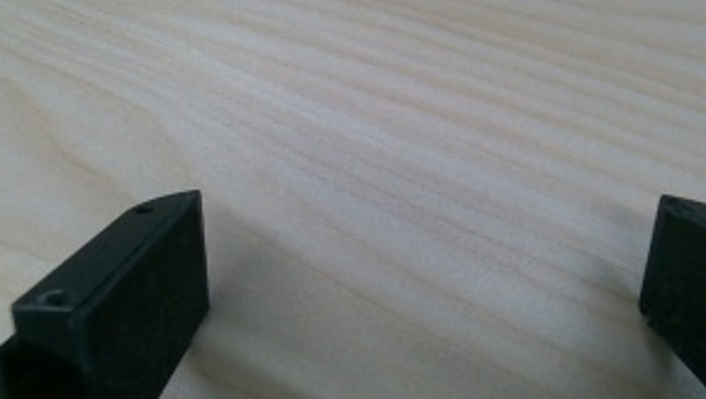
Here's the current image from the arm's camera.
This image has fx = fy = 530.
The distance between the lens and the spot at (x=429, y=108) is 121 mm.
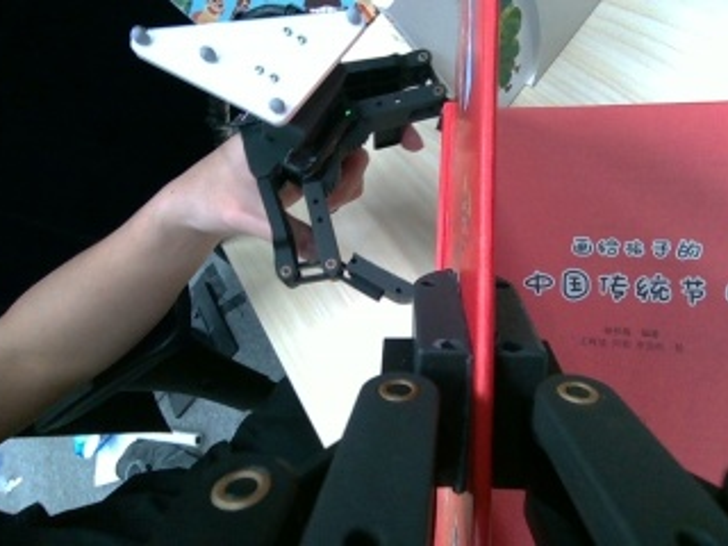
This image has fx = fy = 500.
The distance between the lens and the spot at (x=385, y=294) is 246 mm.
